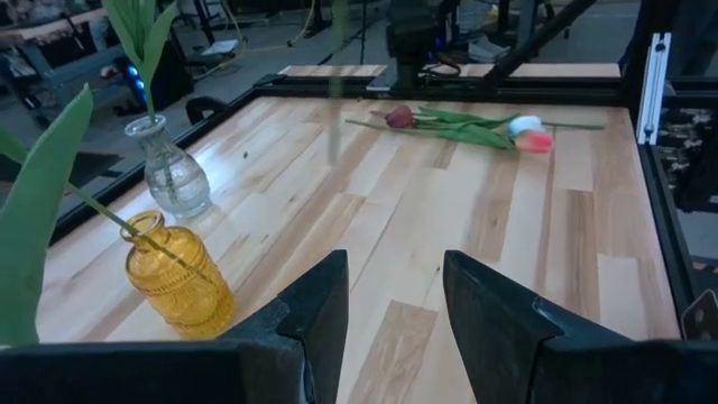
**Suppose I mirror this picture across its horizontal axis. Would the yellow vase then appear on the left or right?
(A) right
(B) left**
B

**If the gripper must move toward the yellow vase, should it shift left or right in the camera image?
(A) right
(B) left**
B

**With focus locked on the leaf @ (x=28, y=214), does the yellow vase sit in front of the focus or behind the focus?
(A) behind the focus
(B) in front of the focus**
A

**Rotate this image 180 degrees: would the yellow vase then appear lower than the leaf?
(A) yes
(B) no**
B

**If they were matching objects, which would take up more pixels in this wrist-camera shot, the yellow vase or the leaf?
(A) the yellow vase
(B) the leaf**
B

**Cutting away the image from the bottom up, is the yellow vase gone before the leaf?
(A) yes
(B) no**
A

